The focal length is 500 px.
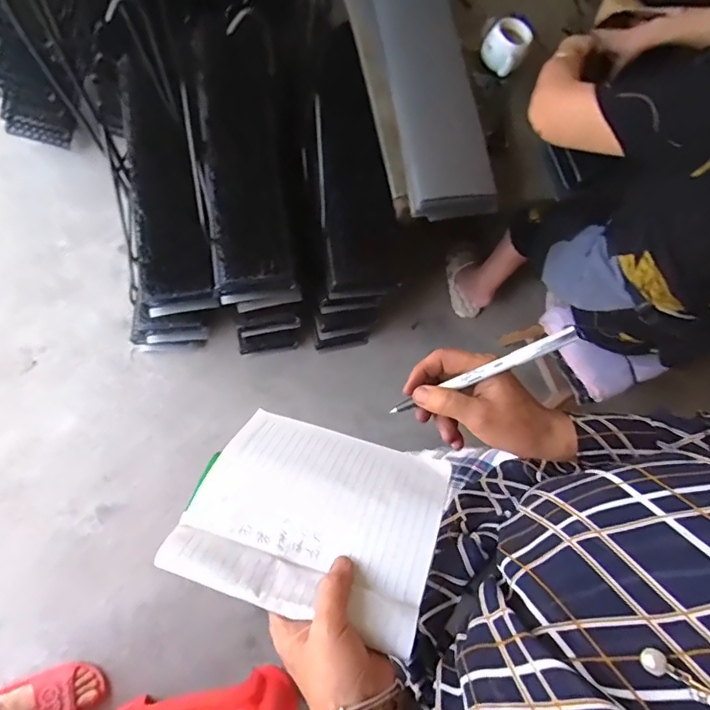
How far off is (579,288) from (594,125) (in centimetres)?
32.5

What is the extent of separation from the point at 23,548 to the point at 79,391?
0.381 metres

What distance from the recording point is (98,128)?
97.4 centimetres

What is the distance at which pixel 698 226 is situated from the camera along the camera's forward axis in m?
1.445

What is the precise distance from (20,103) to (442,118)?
1.126 meters

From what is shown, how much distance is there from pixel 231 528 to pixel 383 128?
877 mm

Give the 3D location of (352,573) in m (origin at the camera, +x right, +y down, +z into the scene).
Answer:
(-0.001, 0.165, 0.380)

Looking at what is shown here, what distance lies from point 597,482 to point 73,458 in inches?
49.17

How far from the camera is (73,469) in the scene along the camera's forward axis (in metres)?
1.225

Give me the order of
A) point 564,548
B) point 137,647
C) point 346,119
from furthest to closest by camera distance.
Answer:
point 137,647 → point 346,119 → point 564,548

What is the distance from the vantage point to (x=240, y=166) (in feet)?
3.413

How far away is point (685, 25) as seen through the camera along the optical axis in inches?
39.73

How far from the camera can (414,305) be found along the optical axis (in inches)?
59.16

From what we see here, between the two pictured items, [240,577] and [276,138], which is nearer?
[240,577]

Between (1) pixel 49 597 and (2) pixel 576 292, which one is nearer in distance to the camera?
(2) pixel 576 292

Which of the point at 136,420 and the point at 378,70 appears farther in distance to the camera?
the point at 136,420

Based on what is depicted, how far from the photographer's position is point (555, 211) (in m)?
1.256

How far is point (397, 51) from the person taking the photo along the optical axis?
1005 millimetres

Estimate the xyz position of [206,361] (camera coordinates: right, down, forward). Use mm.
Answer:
(-393, 16, 1330)

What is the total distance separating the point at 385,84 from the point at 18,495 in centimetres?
126.4

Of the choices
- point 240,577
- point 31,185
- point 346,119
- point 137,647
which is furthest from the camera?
point 31,185

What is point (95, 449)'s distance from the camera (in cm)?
122.8

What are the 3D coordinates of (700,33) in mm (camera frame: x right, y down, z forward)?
(701, -654, 995)
